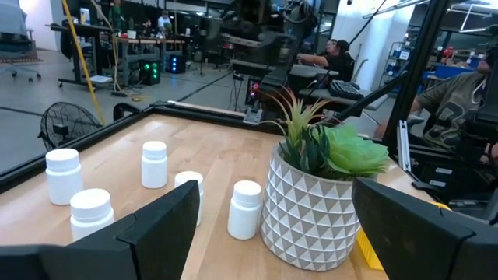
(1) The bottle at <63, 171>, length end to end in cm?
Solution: 7.7 centimeters
